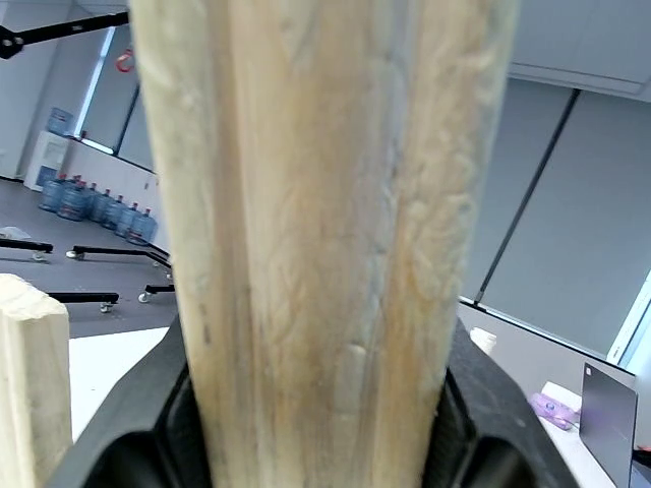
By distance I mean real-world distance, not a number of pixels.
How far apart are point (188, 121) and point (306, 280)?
0.04 m

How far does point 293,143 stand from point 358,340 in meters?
0.04

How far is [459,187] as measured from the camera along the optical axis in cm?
5.7

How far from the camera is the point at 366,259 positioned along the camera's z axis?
2.37 inches

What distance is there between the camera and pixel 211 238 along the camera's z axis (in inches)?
2.38

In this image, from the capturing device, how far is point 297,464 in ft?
0.21

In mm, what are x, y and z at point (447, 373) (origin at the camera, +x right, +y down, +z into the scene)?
(25, 23, 65)

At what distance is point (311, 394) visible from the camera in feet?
0.20

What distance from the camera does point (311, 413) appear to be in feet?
0.20

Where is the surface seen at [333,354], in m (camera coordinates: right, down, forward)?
(0.002, 0.018, 0.062)

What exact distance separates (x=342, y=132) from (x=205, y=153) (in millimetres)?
25

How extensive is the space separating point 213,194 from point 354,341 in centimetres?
4.0

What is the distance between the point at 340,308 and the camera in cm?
6.1

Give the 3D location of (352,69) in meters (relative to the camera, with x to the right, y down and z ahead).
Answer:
(0.004, -0.031, 0.049)

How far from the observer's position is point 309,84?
0.167 feet

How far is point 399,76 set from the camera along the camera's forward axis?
50mm

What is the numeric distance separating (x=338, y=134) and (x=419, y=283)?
32 millimetres

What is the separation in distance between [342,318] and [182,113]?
47 mm
